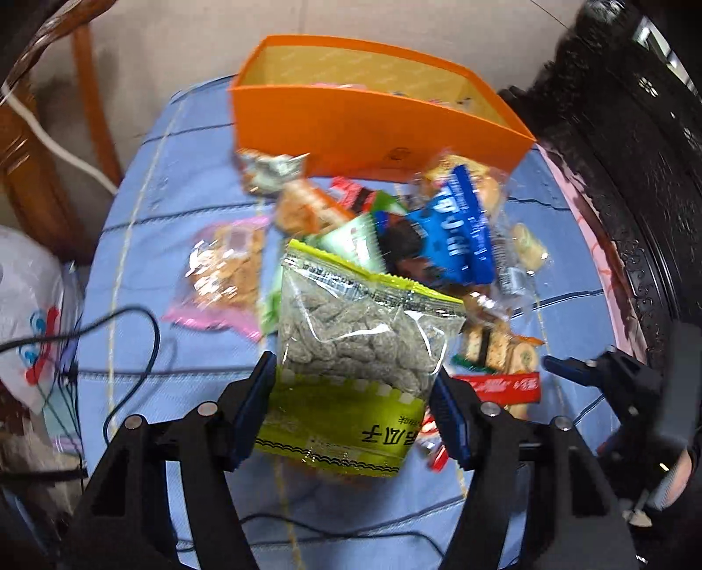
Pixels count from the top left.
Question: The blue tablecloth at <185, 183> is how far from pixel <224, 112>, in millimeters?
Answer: ~153 millimeters

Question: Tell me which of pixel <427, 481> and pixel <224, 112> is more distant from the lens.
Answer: pixel <224, 112>

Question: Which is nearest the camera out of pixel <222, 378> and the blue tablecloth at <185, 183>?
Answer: pixel <222, 378>

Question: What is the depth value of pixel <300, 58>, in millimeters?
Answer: ~291 millimeters

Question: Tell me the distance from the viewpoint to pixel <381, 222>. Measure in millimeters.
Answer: ~225 millimeters

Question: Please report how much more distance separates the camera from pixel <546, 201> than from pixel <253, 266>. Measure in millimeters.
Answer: ~156 millimeters

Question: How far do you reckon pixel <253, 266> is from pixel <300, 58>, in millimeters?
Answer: ~337 millimeters

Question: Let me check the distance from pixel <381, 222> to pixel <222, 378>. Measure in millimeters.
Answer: ~186 millimeters

